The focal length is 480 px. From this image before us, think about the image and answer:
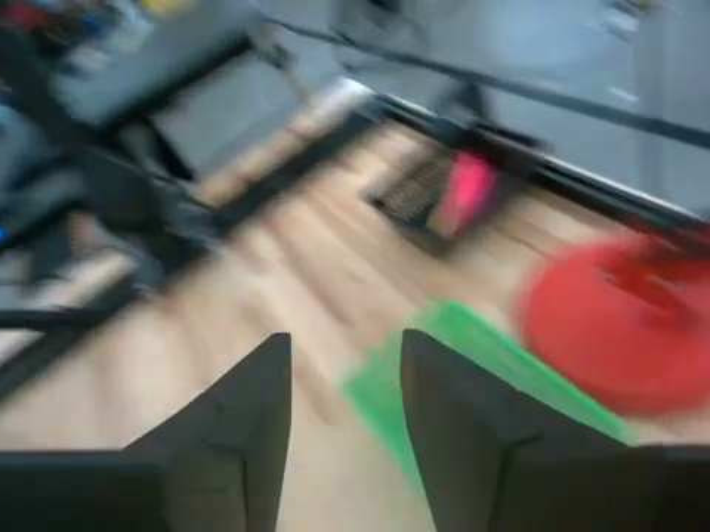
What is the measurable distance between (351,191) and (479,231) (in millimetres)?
192

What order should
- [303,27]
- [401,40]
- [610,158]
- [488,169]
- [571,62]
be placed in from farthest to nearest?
[303,27] > [401,40] > [571,62] > [610,158] > [488,169]

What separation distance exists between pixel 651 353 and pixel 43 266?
98.5cm

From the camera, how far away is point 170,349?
1.792ft

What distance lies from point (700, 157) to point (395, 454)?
5.459ft

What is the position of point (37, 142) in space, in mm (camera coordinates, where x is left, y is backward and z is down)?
(713, -1000, -278)

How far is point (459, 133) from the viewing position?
545mm

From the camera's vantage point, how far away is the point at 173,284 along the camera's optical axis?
0.625m

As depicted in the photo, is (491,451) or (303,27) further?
(303,27)

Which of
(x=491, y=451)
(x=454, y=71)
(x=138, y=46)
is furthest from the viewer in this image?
(x=454, y=71)

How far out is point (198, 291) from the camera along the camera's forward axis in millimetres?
598

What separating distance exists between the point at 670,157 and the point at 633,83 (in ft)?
1.510

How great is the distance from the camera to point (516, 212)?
502 millimetres

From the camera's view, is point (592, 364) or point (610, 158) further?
point (610, 158)

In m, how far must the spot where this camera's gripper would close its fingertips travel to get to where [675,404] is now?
0.307

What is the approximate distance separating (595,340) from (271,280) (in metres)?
0.342

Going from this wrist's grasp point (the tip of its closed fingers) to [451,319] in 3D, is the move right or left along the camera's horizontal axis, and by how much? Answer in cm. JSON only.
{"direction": "right", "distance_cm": 7.7}

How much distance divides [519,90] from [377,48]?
1.159m

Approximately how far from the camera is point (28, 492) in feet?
0.106

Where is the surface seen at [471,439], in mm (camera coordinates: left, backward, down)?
(-17, -74, 26)

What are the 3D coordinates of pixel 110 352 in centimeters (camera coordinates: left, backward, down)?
(31.4, -58.2, 11.1)

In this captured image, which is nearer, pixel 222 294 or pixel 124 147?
pixel 222 294

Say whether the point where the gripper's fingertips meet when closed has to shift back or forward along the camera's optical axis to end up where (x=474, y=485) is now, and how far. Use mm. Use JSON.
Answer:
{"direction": "back", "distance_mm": 36}

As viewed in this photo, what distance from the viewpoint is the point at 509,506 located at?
0.211ft

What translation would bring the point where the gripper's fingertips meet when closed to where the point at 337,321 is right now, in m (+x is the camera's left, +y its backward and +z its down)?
(0.017, -0.378, 0.037)

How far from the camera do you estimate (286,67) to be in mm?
1162

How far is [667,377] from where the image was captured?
0.330m
